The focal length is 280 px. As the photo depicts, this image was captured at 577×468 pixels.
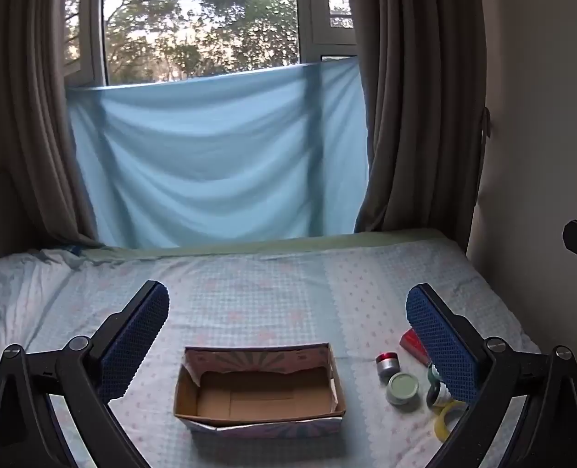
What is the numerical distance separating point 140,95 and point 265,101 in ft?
1.730

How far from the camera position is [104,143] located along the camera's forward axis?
3.365 feet

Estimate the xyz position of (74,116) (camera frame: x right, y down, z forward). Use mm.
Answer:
(-979, -498, 924)

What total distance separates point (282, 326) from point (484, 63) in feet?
3.626

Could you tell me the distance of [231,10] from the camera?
32.79 inches

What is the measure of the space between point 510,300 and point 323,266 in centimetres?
72.9

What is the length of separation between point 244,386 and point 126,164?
102.9cm

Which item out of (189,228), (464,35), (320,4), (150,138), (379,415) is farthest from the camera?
(189,228)

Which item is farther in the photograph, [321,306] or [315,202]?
[315,202]

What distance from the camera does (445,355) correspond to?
7.9 centimetres

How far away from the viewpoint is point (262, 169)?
3.718 ft

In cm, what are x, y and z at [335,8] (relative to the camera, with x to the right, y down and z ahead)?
(18.3, -85.7, 81.5)

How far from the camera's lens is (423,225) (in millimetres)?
1083

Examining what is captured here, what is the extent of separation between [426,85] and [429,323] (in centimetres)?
95.5

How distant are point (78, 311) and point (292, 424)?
30.88 inches

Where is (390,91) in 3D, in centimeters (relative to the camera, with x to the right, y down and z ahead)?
(32.5, -44.4, 77.0)

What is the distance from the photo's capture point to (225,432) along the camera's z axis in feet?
1.441

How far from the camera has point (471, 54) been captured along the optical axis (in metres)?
0.694

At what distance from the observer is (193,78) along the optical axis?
962 millimetres

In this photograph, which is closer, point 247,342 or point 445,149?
point 247,342

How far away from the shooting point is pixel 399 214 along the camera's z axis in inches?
40.73

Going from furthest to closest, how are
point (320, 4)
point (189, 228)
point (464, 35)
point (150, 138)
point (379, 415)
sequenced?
point (189, 228) → point (150, 138) → point (320, 4) → point (464, 35) → point (379, 415)

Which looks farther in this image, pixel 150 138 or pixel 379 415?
pixel 150 138
